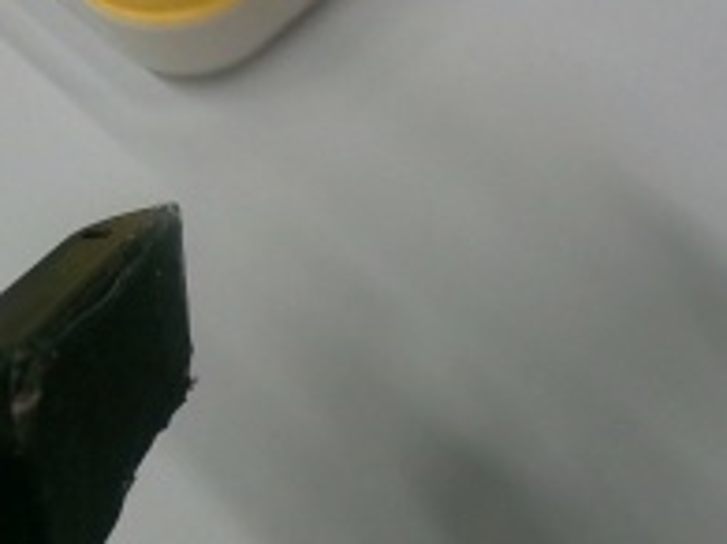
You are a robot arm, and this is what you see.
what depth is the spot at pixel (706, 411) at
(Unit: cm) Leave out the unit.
15.9
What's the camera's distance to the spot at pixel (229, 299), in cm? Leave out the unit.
17.4
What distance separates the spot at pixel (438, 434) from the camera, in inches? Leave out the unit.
6.3
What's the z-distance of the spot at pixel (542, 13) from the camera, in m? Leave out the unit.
0.194
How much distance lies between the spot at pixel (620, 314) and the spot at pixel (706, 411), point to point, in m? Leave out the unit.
0.025
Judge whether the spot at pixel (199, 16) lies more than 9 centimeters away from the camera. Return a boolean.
True
